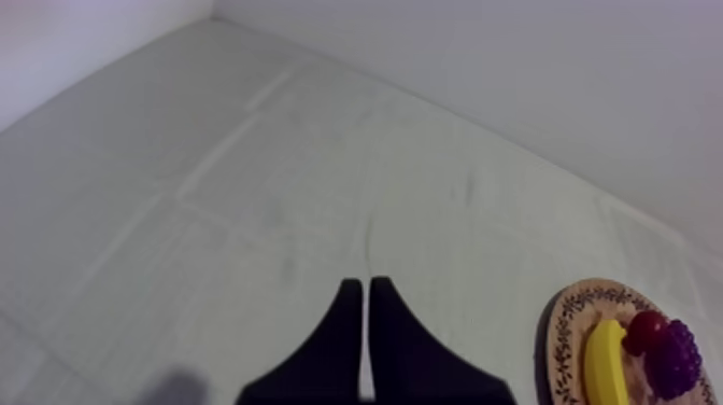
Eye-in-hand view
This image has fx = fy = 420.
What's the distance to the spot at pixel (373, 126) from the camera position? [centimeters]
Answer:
It's about 56.3 centimeters away.
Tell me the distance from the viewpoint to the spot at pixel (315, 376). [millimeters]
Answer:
I'd say 70 millimeters.
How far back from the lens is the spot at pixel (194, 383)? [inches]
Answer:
10.0 inches, roughly.
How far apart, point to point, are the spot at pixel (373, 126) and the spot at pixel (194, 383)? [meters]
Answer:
Somewhere around 0.409 meters.
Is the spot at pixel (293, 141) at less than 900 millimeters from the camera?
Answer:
Yes
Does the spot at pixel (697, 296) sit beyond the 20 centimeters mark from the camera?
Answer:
Yes
